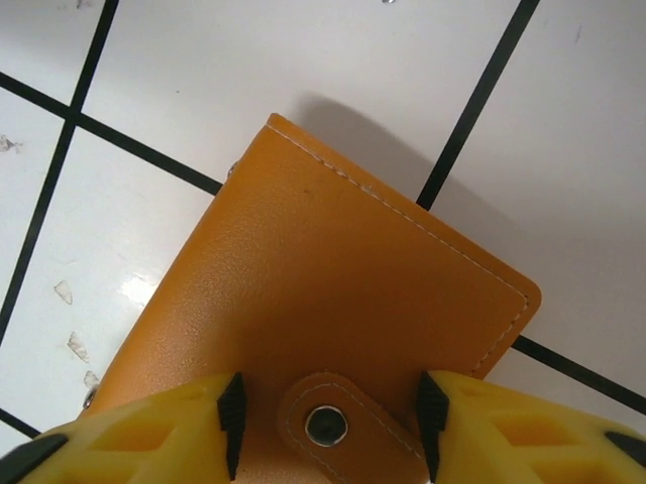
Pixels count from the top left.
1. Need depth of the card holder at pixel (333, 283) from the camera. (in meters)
Around 0.088 m.
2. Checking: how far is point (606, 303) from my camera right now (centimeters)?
Estimated at 9.6 cm.
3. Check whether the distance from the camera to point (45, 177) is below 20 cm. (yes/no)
yes
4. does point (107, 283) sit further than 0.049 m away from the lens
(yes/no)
yes
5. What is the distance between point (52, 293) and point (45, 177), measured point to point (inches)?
It comes to 1.4 in.
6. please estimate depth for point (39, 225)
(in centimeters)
Approximately 12.0 cm.
